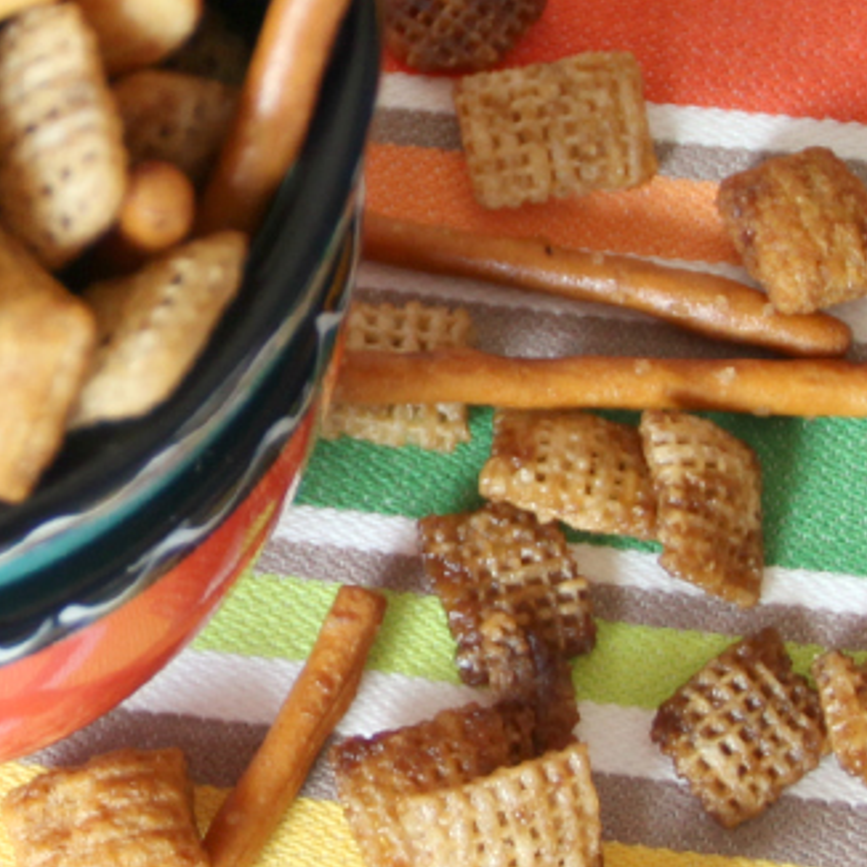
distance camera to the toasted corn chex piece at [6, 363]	229 millimetres.
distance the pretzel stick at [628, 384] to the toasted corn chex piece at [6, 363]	119 millimetres.
